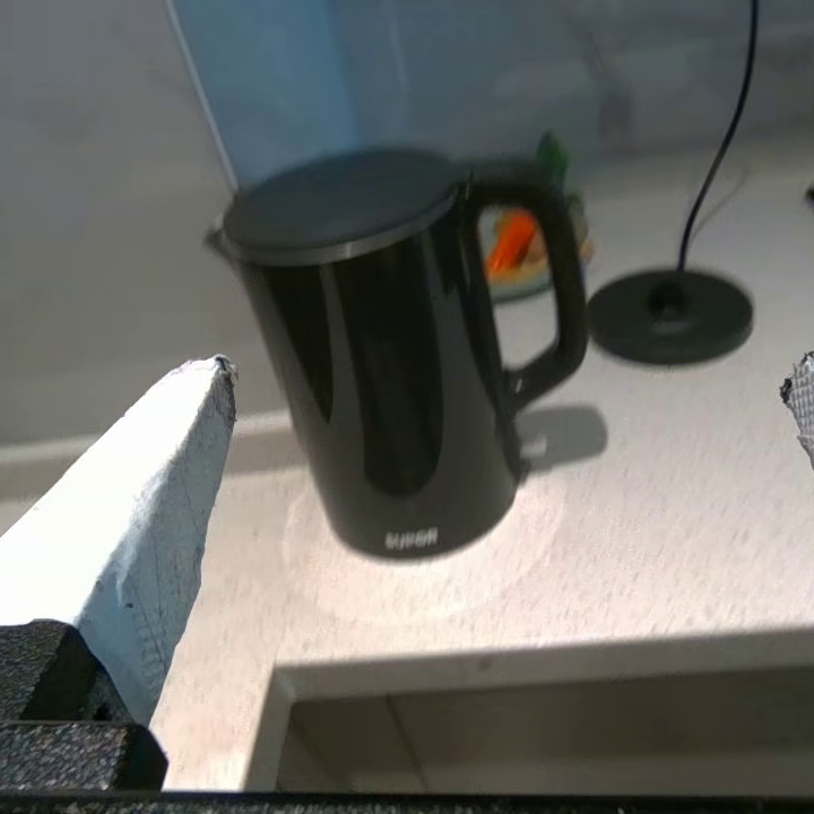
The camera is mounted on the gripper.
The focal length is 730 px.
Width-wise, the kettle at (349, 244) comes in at 18.5 centimeters.
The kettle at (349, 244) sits 35.7 centimeters from the camera.
